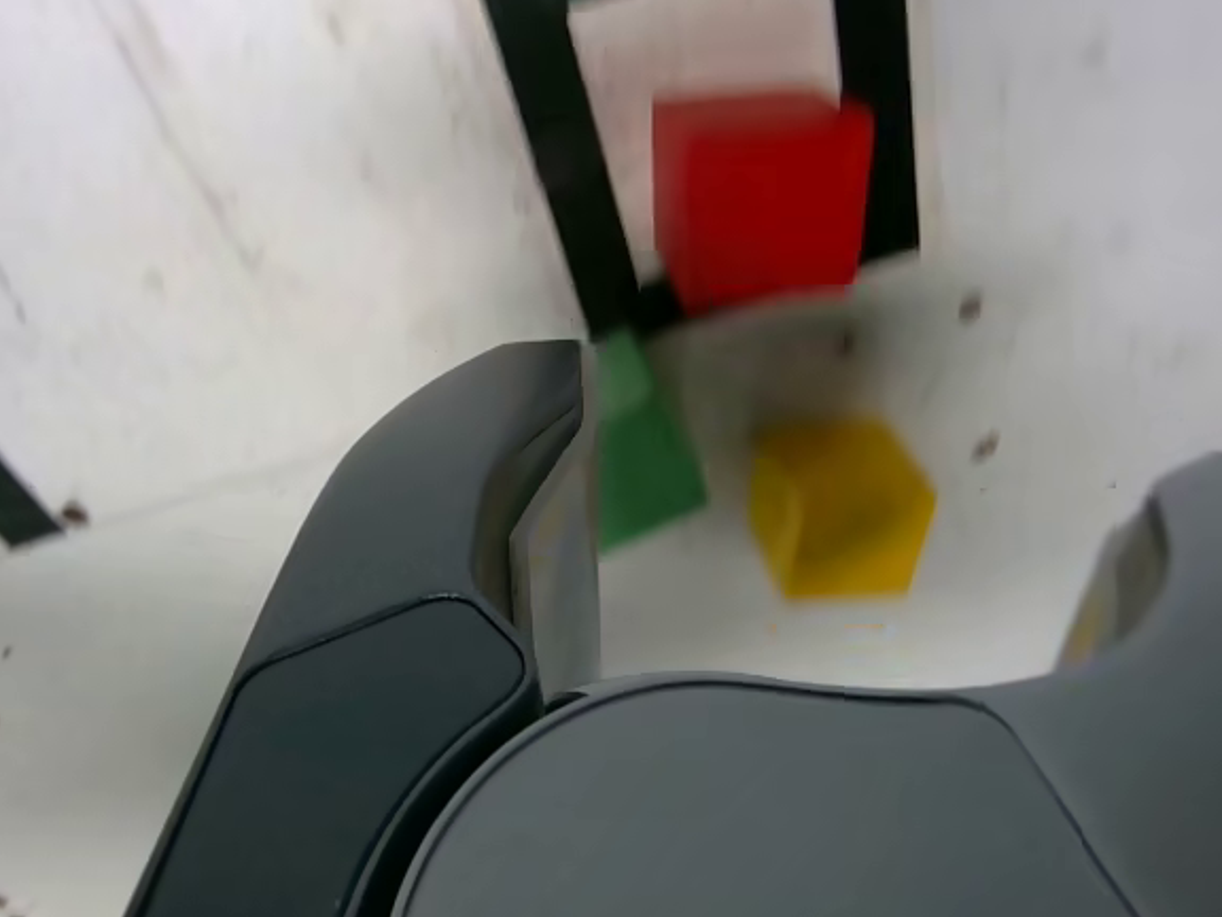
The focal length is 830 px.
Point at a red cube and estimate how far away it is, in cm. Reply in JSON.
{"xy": [758, 172], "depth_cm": 17.6}
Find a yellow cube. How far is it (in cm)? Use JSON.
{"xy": [843, 506], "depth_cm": 23.6}
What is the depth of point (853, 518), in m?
0.237
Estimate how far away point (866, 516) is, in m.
0.237
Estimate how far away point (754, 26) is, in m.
0.195
